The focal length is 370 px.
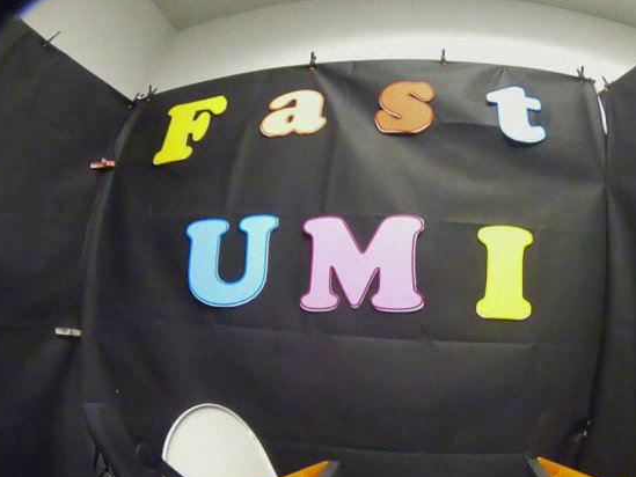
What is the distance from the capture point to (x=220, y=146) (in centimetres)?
133.7

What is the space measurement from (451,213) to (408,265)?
22.0 cm

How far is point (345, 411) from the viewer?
0.99 metres

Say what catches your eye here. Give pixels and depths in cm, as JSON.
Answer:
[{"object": "toilet lid", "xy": [216, 459], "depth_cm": 53.0}]

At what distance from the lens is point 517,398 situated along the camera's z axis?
2.813ft

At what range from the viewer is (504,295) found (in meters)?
0.94

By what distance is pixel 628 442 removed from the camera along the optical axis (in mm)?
592

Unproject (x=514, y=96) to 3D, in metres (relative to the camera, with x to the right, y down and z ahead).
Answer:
(0.630, -0.615, 1.105)

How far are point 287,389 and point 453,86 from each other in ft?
4.22

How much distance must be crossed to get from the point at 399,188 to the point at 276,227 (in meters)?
0.40

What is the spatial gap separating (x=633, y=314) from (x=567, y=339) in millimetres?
222

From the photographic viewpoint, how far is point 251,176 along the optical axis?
4.146 feet

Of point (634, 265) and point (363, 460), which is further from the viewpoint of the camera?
point (363, 460)

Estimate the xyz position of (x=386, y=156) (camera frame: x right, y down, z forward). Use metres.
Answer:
(0.202, -0.303, 1.161)

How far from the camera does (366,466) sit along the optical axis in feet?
3.05

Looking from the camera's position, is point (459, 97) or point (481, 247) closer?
point (481, 247)

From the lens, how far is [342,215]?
1.14m
